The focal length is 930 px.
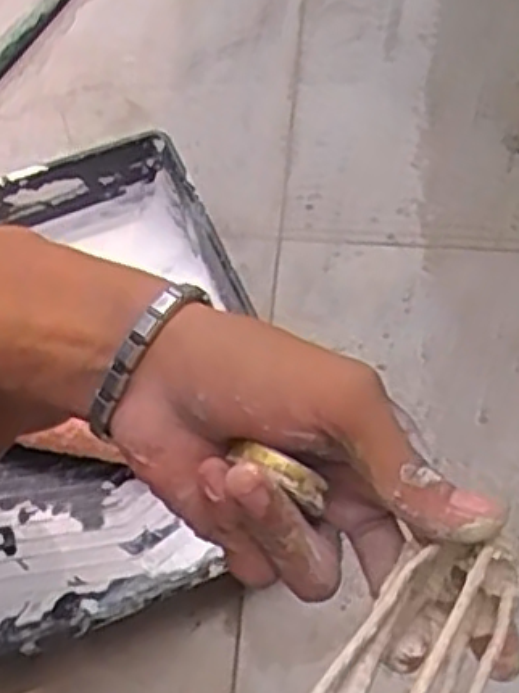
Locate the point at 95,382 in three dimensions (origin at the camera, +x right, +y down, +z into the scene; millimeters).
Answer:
(-57, 13, 329)

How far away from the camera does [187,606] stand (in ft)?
2.07

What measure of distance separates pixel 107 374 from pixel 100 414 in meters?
0.01

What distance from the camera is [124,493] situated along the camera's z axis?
0.65 meters

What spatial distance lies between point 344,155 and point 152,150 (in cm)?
18.9

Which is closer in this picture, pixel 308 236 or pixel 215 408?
pixel 215 408

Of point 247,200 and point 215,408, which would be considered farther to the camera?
point 247,200

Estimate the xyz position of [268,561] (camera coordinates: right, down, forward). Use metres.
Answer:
(0.003, 0.071, 0.308)

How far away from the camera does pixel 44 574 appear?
24.50 inches

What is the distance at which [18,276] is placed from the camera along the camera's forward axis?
343 millimetres

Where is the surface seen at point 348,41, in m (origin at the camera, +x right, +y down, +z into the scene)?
(0.092, -0.315, 0.944)

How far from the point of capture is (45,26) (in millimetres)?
938

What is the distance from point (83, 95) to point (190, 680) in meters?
0.56

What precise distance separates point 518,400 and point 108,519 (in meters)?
0.32

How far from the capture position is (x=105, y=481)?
657 mm

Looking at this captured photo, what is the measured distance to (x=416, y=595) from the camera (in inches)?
11.67

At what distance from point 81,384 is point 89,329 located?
0.066 ft

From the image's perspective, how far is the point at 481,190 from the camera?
82.0cm

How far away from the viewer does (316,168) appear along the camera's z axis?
2.753ft

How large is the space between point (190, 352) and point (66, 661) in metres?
0.38
